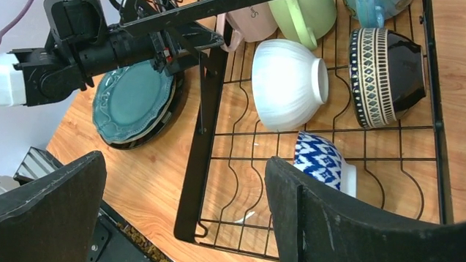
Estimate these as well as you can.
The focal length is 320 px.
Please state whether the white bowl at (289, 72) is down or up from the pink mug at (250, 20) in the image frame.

Down

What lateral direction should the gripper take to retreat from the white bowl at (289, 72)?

Left

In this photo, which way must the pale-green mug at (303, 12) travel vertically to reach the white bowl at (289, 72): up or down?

Down

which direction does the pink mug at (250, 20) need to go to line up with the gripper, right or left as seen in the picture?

Left

